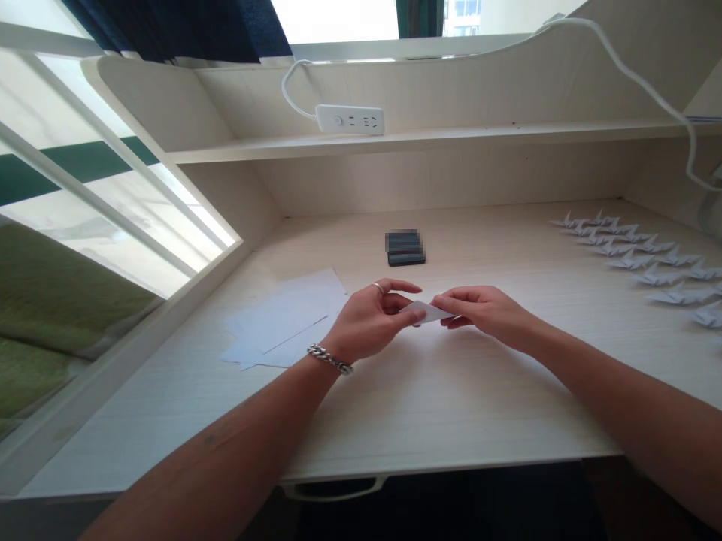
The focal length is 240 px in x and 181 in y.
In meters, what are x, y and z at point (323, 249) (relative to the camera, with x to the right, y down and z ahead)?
(-0.075, -0.063, 0.560)

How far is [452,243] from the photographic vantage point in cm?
51.1

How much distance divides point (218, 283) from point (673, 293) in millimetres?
744

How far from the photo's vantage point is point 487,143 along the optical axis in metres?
0.51

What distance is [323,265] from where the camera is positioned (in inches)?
19.61

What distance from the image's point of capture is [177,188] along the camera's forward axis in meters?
0.58

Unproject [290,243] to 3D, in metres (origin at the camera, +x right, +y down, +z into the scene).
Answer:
(-0.150, -0.082, 0.601)

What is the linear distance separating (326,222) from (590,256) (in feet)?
2.04

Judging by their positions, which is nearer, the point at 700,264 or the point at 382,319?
the point at 382,319

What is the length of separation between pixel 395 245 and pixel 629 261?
1.393 feet

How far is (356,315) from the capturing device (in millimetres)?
243

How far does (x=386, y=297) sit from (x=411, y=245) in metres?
0.24

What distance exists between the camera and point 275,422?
209mm

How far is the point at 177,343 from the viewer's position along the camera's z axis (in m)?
0.39

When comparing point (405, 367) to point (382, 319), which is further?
point (405, 367)

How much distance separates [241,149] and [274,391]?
1.624 ft

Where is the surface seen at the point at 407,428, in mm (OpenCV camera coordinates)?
(47, 209, 229)

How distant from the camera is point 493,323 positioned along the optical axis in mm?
208

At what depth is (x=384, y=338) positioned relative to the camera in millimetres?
227

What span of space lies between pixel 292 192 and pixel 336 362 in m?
0.62
